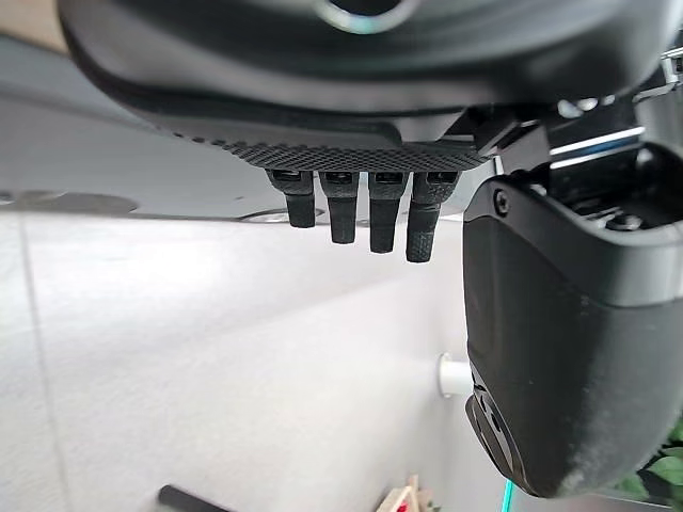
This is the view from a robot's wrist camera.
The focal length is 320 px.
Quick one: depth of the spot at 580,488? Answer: 0.06 meters
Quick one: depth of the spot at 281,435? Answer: 0.79 meters
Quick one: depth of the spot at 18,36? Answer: 0.14 meters
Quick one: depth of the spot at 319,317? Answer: 0.95 meters
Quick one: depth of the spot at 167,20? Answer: 0.04 meters
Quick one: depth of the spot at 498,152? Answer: 0.07 meters
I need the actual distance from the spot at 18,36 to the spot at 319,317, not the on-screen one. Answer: 0.85 meters
